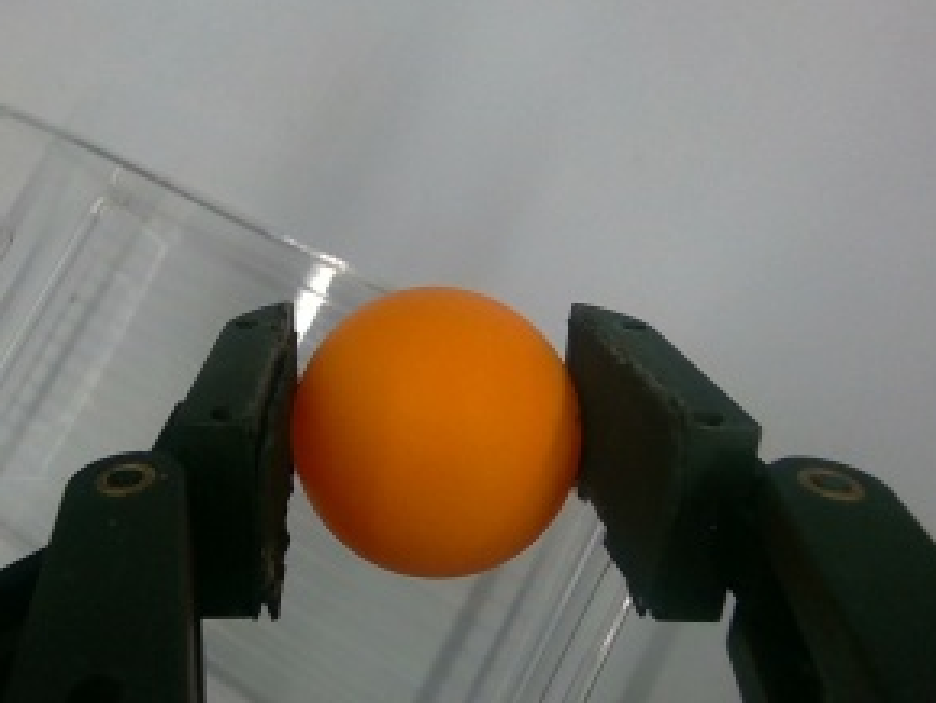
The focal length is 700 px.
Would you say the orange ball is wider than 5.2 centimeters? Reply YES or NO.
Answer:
NO.
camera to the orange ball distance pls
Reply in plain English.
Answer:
Looking through the camera, the orange ball is about 7.6 centimeters away.
